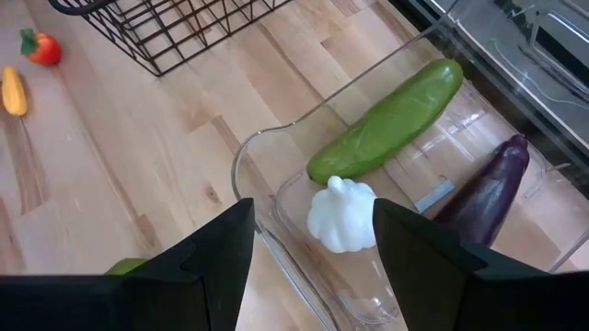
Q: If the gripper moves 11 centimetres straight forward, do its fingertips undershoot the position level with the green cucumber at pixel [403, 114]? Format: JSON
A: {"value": true}
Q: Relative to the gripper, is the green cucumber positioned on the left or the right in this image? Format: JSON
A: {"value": "right"}
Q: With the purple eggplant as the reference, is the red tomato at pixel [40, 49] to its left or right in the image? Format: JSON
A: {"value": "left"}
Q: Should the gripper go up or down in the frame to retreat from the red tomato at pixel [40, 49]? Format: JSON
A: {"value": "down"}
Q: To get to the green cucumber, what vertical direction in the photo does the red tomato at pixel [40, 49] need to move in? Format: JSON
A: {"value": "down"}
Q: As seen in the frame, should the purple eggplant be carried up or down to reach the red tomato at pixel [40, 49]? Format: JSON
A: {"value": "up"}
